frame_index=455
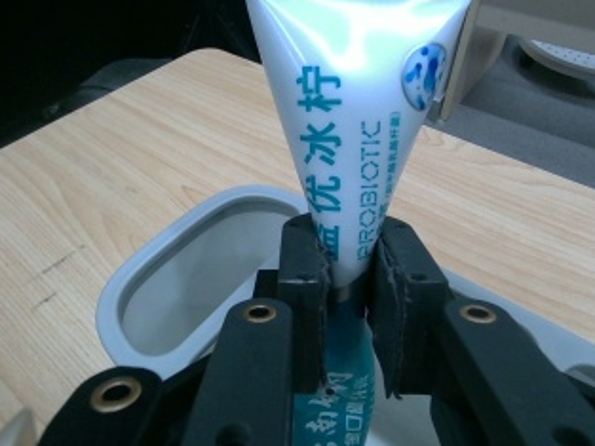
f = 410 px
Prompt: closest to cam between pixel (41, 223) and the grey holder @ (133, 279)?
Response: grey holder @ (133, 279)

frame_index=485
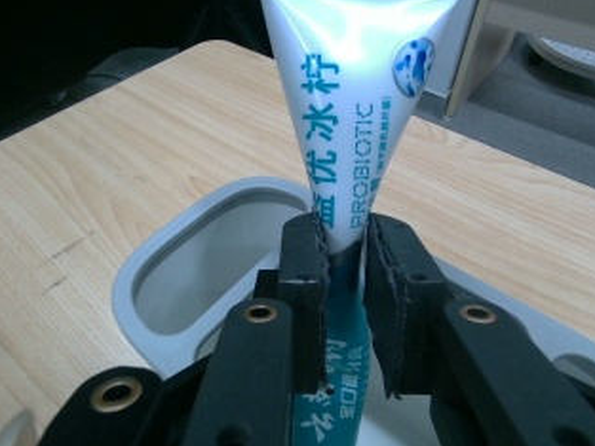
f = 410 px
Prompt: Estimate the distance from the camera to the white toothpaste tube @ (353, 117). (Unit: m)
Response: 0.078

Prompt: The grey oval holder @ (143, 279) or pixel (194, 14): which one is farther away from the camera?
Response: pixel (194, 14)

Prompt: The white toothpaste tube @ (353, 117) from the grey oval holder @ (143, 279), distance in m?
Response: 0.093

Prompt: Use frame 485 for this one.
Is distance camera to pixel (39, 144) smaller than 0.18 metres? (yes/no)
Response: No.

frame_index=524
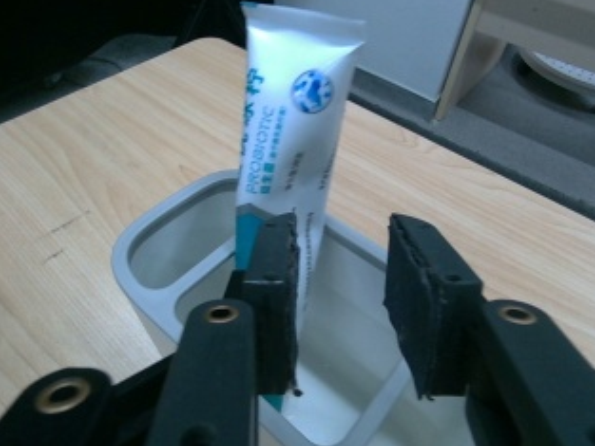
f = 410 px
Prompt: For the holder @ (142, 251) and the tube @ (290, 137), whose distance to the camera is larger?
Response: holder

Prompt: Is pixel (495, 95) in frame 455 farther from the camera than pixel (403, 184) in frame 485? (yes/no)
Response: Yes.

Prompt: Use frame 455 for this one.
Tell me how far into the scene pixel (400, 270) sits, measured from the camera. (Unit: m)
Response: 0.079

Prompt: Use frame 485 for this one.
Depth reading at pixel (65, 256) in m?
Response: 0.273

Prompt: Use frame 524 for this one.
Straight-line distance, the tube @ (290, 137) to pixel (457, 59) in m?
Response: 1.348

